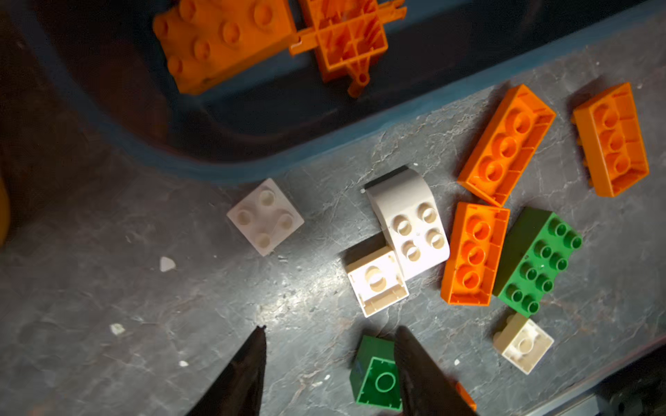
Horizontal side of the fingertips where the small orange plastic studded brick seen at [523, 117] appears: right
The gripper backs away from the green lego seen at [542, 240] by moving to the left.
In image terms, the vertical direction the green lego seen at [542, 240] must move to reach the small orange plastic studded brick seen at [523, 117] is up.
